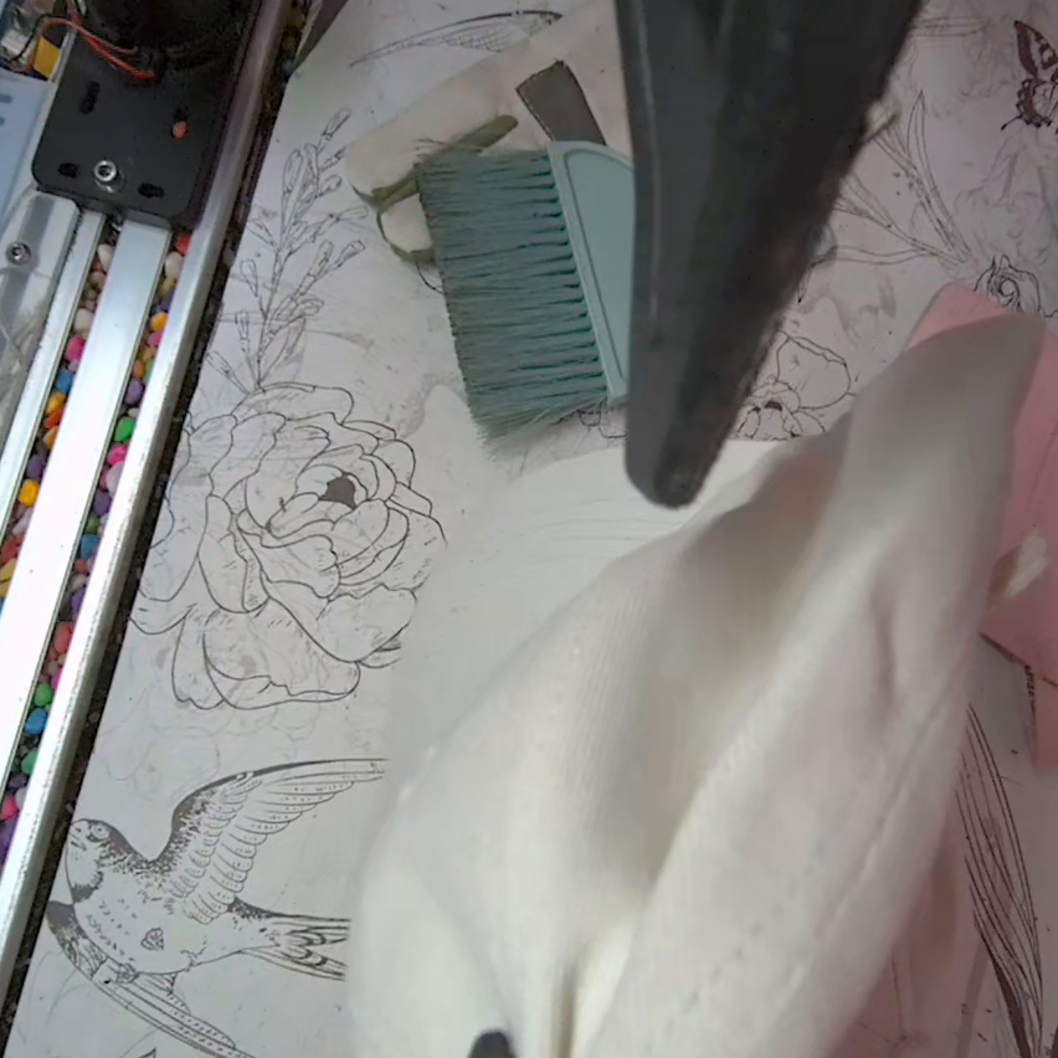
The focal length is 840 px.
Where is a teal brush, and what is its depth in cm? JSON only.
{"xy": [532, 214], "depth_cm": 38.1}
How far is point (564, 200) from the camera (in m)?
0.39
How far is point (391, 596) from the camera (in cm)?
36.5
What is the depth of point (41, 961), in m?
0.33
